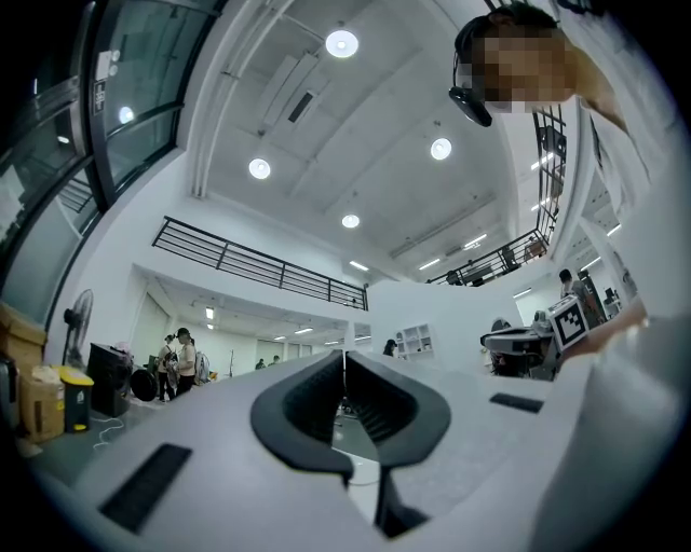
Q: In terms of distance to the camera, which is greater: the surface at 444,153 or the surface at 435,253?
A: The surface at 435,253.
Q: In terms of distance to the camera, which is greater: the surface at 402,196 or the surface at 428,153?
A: The surface at 402,196.
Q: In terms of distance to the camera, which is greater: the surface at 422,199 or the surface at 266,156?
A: The surface at 422,199.
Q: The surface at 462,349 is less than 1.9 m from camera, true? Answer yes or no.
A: No.
